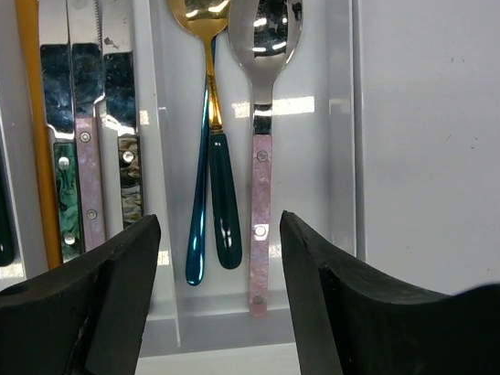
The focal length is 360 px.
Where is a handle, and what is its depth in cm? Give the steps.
Position in the image: (227, 227)
Edge pixels: (216, 134), (231, 268)
Span in pixels = √((231 - 216)² + (268 - 134)²) = 135 px
True span ≈ 8.3 cm
Distance from the camera = focal length × true span / span in pixels = 360 × 8.3 / 135 = 22.1 cm
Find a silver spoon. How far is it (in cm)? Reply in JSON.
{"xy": [265, 5], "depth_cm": 19.4}
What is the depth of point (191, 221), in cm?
22.5
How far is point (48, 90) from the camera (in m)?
0.207
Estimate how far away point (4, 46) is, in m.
0.190
